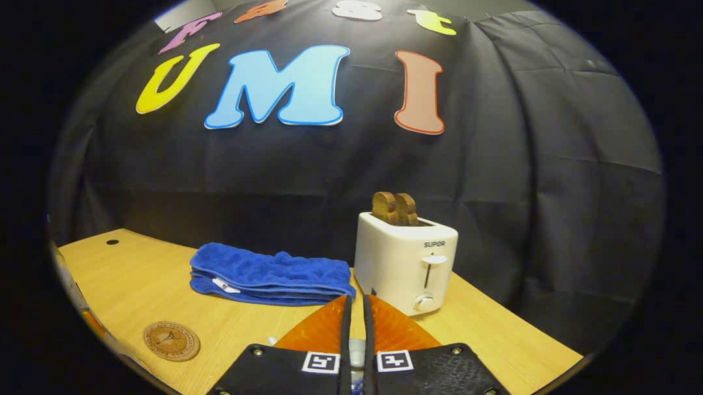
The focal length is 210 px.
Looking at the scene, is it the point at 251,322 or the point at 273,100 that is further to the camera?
the point at 273,100

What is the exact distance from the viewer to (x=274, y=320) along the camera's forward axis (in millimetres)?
234

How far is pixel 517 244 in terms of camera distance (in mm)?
412

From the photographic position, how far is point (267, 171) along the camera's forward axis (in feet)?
1.42

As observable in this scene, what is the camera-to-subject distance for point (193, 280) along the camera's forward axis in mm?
270

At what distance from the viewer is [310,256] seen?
1.531ft

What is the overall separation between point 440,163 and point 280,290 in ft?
1.65

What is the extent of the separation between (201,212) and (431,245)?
508 mm

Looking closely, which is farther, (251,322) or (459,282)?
(459,282)

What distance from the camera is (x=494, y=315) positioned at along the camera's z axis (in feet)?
0.76

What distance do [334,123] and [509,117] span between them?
534mm

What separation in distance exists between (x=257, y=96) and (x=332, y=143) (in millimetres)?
236

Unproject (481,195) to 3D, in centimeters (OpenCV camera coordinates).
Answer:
(36.0, -0.9, 49.8)

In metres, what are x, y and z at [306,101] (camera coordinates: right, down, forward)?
(-0.105, -0.256, 0.434)

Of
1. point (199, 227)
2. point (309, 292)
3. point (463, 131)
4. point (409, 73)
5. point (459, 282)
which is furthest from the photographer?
point (463, 131)

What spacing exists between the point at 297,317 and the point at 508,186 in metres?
0.60

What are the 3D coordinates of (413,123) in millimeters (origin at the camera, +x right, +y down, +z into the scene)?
(161, -224, 500)

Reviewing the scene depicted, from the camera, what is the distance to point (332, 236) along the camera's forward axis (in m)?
0.47

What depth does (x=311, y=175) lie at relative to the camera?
45.3 cm

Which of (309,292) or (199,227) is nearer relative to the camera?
(309,292)

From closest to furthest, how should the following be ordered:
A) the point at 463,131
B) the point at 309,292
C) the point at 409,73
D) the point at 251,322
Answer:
1. the point at 251,322
2. the point at 309,292
3. the point at 409,73
4. the point at 463,131

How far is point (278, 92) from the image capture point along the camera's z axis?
1.384 ft

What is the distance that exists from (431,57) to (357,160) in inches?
19.93
